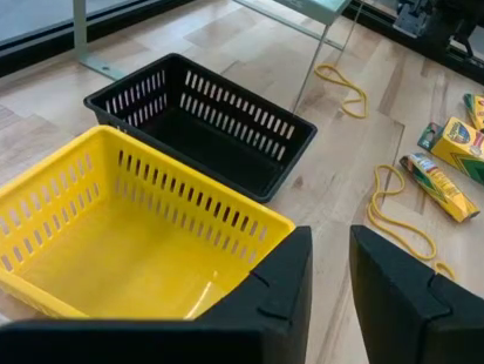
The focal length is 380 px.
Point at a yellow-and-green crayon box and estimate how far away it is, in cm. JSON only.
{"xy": [437, 184], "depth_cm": 40.4}
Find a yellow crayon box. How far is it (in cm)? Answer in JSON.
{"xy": [481, 110], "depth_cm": 58.2}
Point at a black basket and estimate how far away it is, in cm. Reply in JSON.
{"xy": [174, 105], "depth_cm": 36.2}
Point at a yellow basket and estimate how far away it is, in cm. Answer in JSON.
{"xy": [111, 237], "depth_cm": 25.9}
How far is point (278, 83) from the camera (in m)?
0.48
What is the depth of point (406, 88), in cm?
59.0
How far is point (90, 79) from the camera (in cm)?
37.1
